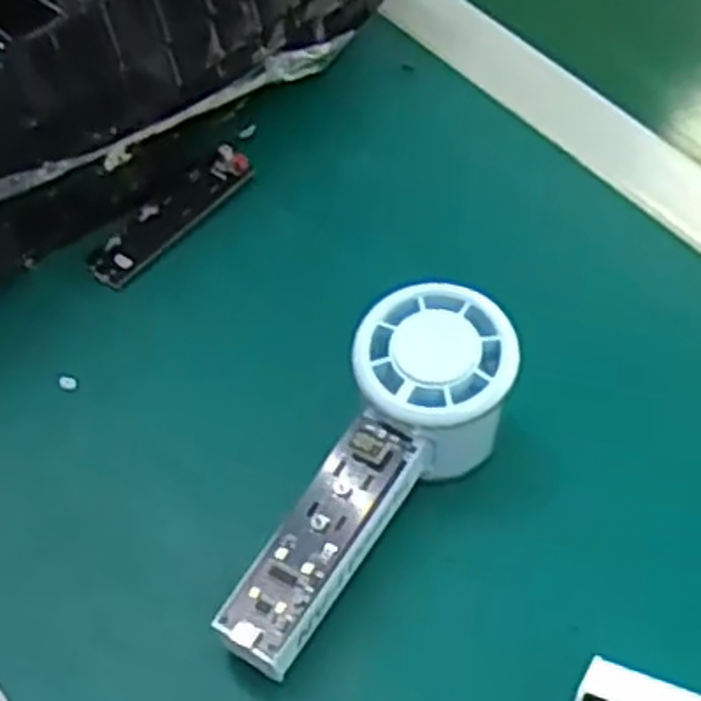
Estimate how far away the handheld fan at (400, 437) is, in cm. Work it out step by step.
Endpoints: (474, 289), (280, 682)
Real size ≈ 16.1 cm
Size in the image = √((474 - 280)² + (682 - 289)²) = 438 px
Focal length ≈ 1010 px
Distance from the camera = focal length · real size / size in the image = 1010 · 16.1 / 438 = 37.1 cm
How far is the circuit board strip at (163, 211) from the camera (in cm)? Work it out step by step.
Endpoints: (95, 279), (245, 154)
Real size ≈ 9.0 cm
Size in the image = √((245 - 95)² + (279 - 154)²) = 195 px
Distance from the camera = focal length · real size / size in the image = 1010 · 9.0 / 195 = 46.6 cm
